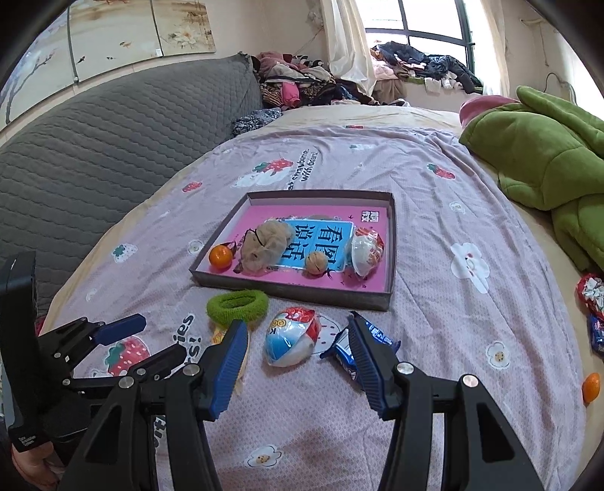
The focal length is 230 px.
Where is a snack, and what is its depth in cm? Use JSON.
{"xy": [292, 333], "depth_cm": 20.9}
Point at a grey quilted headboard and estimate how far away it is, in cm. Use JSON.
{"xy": [170, 108], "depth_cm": 78.0}
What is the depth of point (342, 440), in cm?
16.5
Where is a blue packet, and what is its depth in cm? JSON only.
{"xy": [340, 346], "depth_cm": 21.5}
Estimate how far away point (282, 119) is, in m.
1.222
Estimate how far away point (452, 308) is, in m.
0.237
